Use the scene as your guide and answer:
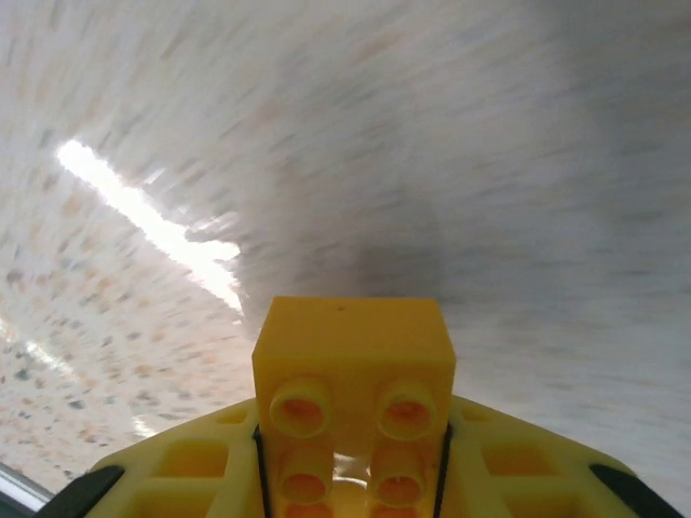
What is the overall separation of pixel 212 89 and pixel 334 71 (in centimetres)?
2.8

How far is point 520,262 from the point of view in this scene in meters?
0.11

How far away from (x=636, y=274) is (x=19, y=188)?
6.23 inches

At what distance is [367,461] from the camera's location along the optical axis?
73mm

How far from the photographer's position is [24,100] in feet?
0.31

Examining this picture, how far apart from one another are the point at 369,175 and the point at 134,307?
0.234 feet

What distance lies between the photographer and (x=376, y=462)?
7.1 cm

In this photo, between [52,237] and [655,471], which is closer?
[52,237]

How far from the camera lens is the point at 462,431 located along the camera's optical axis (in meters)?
0.07

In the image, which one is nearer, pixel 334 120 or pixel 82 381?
pixel 334 120

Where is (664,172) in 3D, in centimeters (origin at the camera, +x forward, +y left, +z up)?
(10.3, -7.8, 2.2)

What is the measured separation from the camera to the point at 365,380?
2.68 inches

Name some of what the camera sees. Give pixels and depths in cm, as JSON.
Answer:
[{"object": "yellow-orange studded plastic brick", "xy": [353, 367], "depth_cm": 6.7}]

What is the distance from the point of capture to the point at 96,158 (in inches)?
3.90

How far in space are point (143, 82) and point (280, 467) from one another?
0.280ft

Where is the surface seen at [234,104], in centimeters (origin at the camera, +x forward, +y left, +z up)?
(9.6, 2.6, 3.6)

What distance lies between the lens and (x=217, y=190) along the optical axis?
0.335 feet

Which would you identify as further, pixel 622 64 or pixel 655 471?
pixel 655 471
